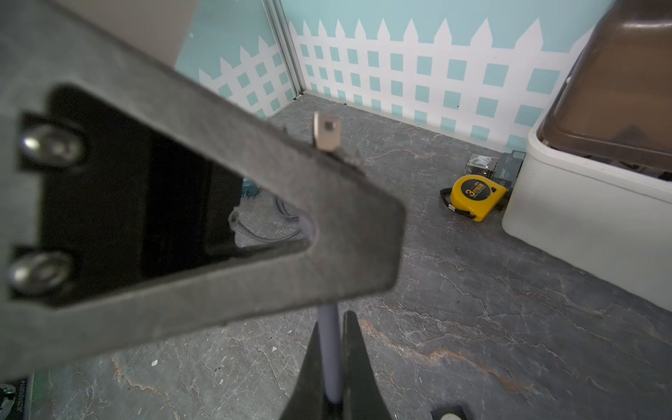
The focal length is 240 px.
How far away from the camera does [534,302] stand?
9.72 inches

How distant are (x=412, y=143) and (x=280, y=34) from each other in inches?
18.77

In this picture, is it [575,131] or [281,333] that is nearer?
[575,131]

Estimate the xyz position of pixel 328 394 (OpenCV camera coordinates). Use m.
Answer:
(-0.001, 0.047, 0.063)

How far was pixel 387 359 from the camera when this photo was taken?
24.8cm

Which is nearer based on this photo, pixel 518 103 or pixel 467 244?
pixel 467 244

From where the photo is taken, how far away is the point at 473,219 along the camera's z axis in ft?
1.049

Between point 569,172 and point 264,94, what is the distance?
2.278 feet

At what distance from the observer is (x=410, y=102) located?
1.642 feet

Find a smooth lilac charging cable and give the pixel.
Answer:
(330, 363)

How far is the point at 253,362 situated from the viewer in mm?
279

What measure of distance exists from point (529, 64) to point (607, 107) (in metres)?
0.220

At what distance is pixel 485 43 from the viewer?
347 millimetres

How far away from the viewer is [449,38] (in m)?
0.377

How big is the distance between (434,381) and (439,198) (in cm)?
21.9

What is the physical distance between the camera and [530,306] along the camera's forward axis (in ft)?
0.806

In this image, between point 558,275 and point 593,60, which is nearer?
point 593,60

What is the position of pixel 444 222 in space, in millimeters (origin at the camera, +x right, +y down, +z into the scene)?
(159, 25, 328)
